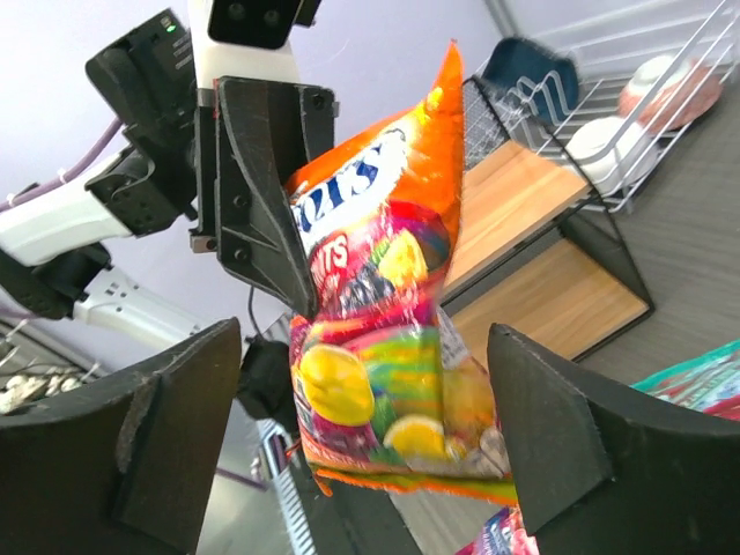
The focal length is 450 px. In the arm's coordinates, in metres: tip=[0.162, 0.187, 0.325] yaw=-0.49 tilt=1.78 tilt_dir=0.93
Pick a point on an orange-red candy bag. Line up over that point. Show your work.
Orange-red candy bag: at (394, 398)
Going straight down, the gripper lands at: (416, 385)
Error right in the image ~ -0.012 m
Error up in the image ~ 0.001 m
Image right, in the arm's axes = (cos(yaw), sin(yaw)) = (cos(-0.49), sin(-0.49)) = (0.882, -0.471)
Image up, in the arm's axes = (-sin(yaw), cos(yaw)) = (0.471, 0.882)
Move = error right * image right + error up * image up = -0.012 * (0.882, -0.471) + 0.001 * (0.471, 0.882) = (-0.010, 0.007) m
Target = tip + move = (0.162, 0.187) + (-0.010, 0.007) = (0.152, 0.194) m
Distance to move = sqrt((-0.010)**2 + 0.007**2) = 0.012 m
Lined up before moving (within 0.02 m)? 0.012 < 0.02, so yes
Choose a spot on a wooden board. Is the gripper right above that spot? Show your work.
Wooden board: at (561, 300)
Going straight down, the gripper lands at: (416, 385)
Error right in the image ~ 0.046 m
Error up in the image ~ 0.274 m
Image right, in the arm's axes = (cos(yaw), sin(yaw)) = (cos(-0.49), sin(-0.49)) = (0.882, -0.471)
Image up, in the arm's axes = (-sin(yaw), cos(yaw)) = (0.471, 0.882)
Move = error right * image right + error up * image up = 0.046 * (0.882, -0.471) + 0.274 * (0.471, 0.882) = (0.170, 0.220) m
Target = tip + move = (0.162, 0.187) + (0.170, 0.220) = (0.332, 0.407) m
Distance to move = sqrt(0.170**2 + 0.220**2) = 0.278 m
Lined up (within 0.02 m)? 0.278 >= 0.02, so no
